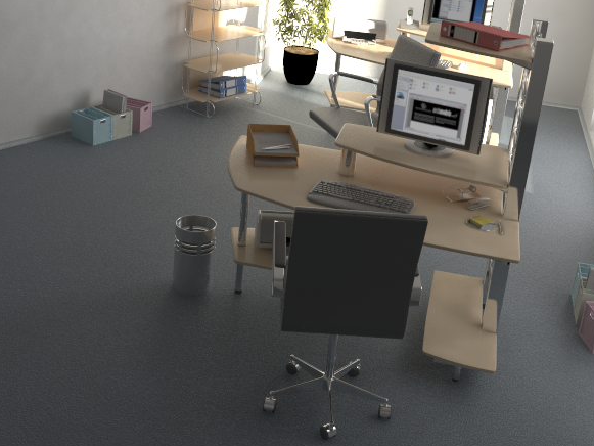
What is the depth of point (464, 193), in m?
4.285
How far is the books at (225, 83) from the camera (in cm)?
757.9
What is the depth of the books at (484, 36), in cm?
416.5
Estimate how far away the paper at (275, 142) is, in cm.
460.0
